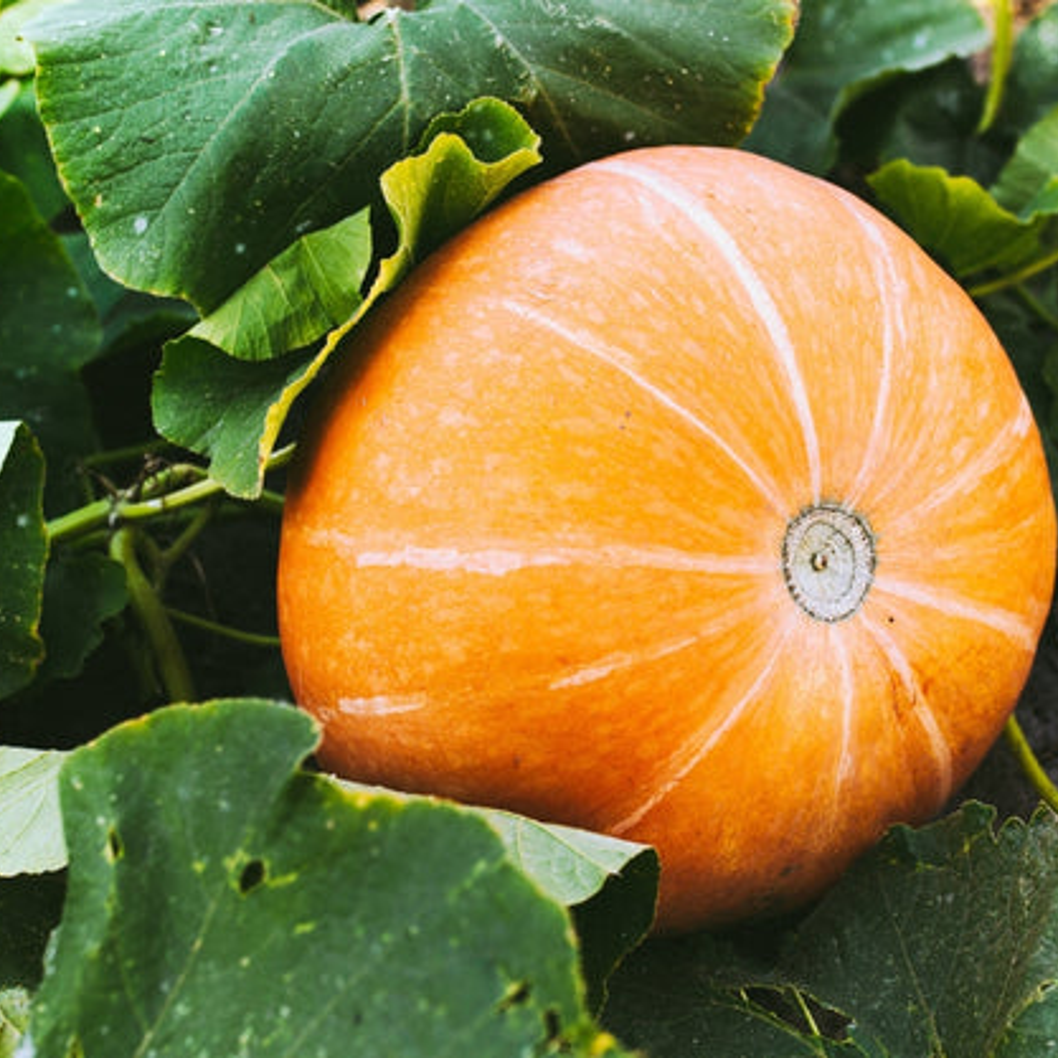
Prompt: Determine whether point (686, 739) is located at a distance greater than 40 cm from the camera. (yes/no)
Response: yes

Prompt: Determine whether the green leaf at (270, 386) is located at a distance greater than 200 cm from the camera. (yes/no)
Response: no

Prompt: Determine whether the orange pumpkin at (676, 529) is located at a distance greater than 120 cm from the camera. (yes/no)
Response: no

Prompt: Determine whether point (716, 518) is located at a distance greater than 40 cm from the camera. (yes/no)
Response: yes

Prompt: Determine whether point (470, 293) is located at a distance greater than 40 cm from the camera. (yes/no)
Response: yes

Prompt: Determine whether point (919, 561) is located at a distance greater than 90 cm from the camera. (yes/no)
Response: no

